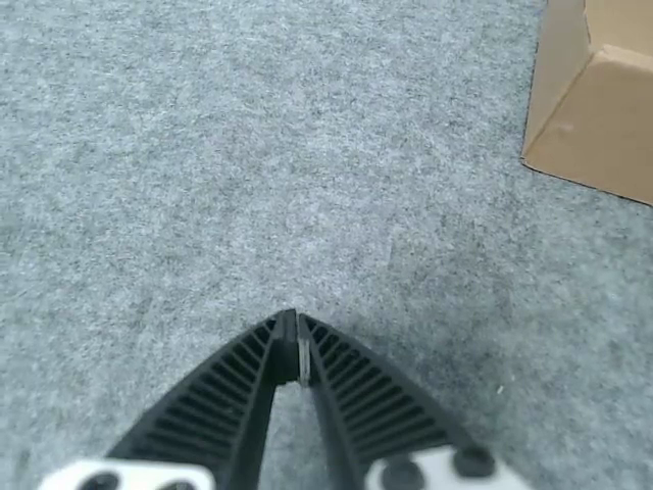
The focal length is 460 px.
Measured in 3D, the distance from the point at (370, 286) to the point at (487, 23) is 20 centimeters.
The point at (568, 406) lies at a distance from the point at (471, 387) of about 4 centimeters.
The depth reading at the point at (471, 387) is 18 centimeters.
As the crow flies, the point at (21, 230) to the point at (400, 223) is 16 centimeters.
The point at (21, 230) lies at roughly 20 centimeters from the camera.
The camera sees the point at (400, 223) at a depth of 21 centimeters.
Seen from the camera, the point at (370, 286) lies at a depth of 19 centimeters.
